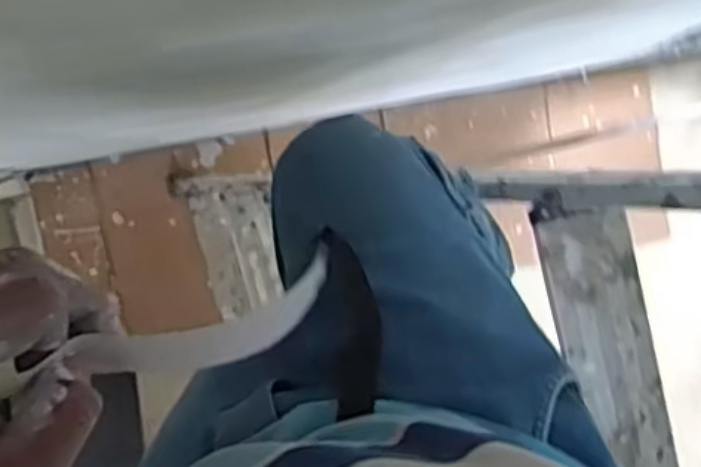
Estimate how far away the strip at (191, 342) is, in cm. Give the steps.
Edge pixels: (51, 366), (326, 268)
True size ≈ 12.2 cm
Size in the image = √((326 - 51)² + (366 - 268)²) = 292 px
Focal length ≈ 900 px
Depth = focal length × true size / size in the image = 900 × 12.2 / 292 = 37.6 cm
